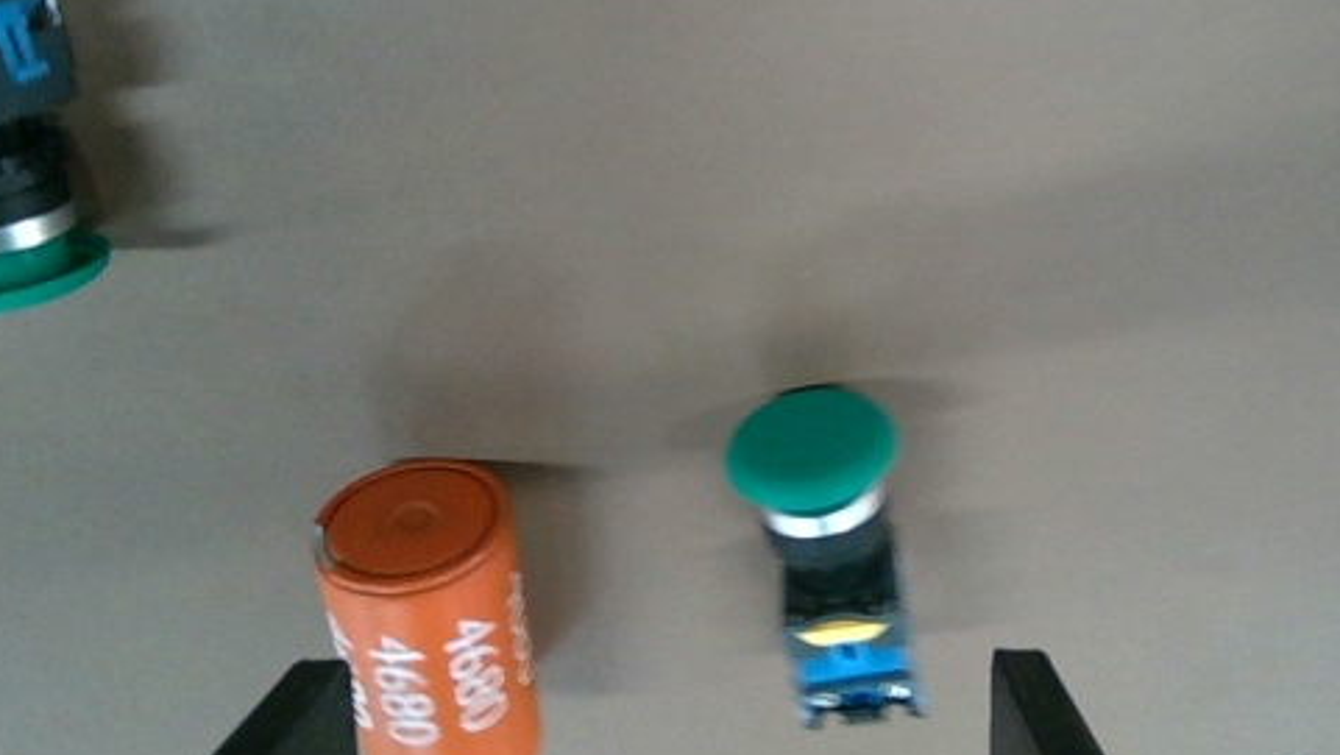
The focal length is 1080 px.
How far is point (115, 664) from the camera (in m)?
0.306
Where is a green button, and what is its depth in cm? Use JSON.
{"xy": [814, 447], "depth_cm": 23.7}
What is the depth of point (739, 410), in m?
0.260
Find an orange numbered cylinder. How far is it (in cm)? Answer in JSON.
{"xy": [419, 564], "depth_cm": 23.9}
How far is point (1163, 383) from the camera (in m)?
0.251
